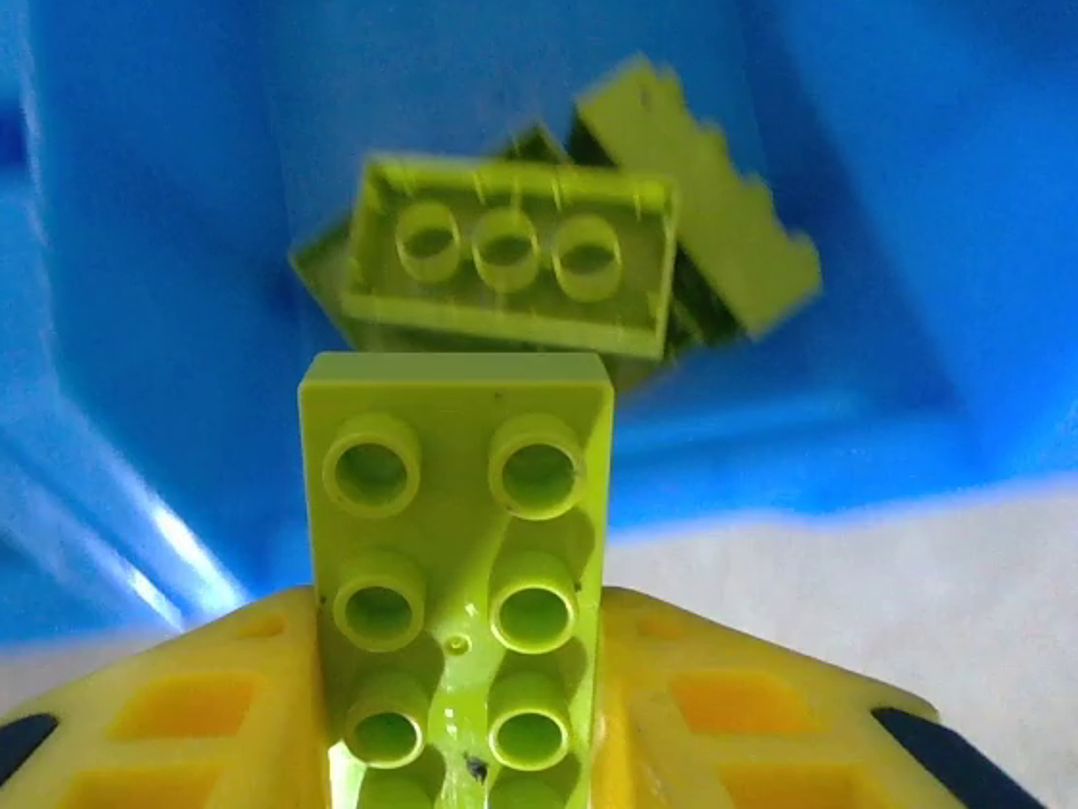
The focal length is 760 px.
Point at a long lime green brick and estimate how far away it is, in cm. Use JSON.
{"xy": [457, 468], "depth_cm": 7.4}
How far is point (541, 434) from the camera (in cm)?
7.0
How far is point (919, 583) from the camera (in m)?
0.179
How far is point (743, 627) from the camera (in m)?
0.180
